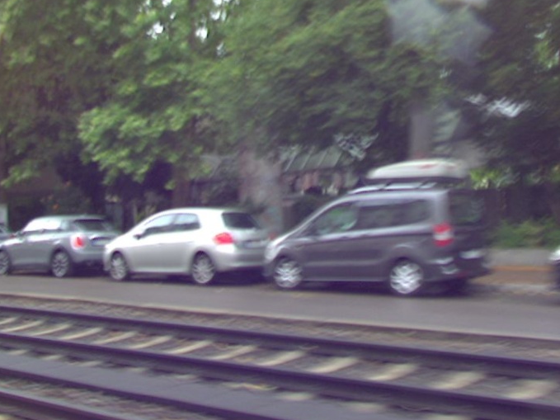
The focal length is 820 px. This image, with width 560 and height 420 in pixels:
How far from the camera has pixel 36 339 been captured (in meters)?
8.92

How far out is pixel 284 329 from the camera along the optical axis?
30.6 ft

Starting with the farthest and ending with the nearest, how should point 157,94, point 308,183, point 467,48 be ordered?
1. point 308,183
2. point 157,94
3. point 467,48

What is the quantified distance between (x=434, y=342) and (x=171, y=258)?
368 inches

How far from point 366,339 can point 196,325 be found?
2.23 metres

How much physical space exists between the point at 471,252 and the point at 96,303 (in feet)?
19.1

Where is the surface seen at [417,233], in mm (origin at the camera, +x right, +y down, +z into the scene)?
(2148, 347, 12850)

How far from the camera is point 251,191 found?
23.3 metres

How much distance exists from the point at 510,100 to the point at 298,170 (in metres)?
12.2

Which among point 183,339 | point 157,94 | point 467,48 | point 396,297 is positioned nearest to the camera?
point 183,339

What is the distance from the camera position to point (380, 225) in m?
13.3

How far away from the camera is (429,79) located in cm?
1580

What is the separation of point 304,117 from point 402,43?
323 cm

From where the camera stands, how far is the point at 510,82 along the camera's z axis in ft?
57.0

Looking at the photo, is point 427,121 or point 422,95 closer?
point 422,95

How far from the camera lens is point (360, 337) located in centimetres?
873

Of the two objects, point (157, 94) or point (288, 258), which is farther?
point (157, 94)

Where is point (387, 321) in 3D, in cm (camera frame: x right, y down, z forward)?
(115, 116, 882)

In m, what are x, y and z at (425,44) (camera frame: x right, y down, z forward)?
(2.93, -3.22, 16.53)

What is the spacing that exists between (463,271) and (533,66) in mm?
5569

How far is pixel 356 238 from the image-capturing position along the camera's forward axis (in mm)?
13519

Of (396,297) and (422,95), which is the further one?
(422,95)

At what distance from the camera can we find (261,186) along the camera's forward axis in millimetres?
23224
